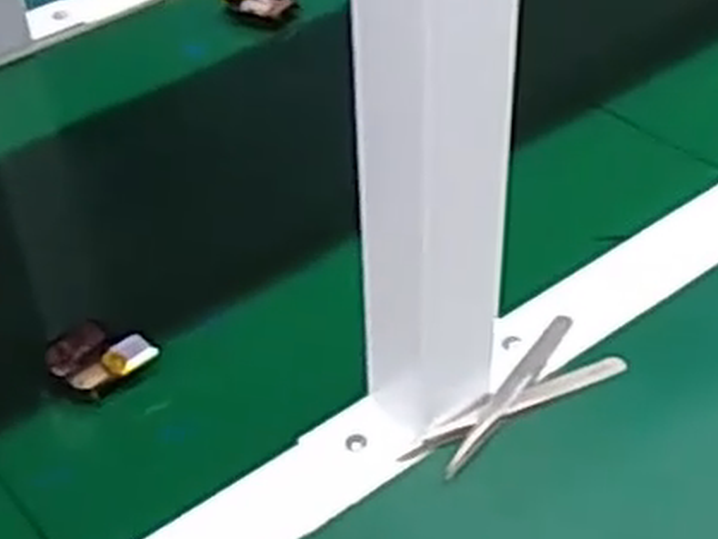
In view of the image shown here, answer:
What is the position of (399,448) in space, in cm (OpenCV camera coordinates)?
(1.7, 7.6, 48.9)

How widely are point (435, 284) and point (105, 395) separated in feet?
0.583

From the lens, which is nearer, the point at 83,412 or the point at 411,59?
the point at 411,59

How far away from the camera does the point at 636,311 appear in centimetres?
55.2

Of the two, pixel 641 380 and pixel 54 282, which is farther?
pixel 54 282

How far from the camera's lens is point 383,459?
490 millimetres

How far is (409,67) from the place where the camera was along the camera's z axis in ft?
1.256

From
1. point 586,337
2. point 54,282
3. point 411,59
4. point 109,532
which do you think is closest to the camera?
point 411,59

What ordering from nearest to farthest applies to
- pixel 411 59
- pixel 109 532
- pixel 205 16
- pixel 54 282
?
pixel 411 59 < pixel 109 532 < pixel 205 16 < pixel 54 282

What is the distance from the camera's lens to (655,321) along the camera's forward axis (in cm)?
54.3

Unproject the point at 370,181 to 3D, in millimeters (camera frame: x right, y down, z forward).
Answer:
(4, -33, 438)

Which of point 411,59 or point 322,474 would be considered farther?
point 322,474

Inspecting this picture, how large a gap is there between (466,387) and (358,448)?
0.054m

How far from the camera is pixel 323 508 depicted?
47.5 cm

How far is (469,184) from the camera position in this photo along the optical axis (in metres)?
0.421

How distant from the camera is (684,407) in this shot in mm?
522

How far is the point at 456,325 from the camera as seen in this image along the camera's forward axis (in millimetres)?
462

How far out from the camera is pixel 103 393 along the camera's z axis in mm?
527

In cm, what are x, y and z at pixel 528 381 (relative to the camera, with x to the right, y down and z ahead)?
(7.5, 5.0, 51.5)

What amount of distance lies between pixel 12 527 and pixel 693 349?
30.8 centimetres

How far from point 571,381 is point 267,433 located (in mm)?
149

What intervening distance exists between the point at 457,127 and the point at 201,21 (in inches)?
16.88
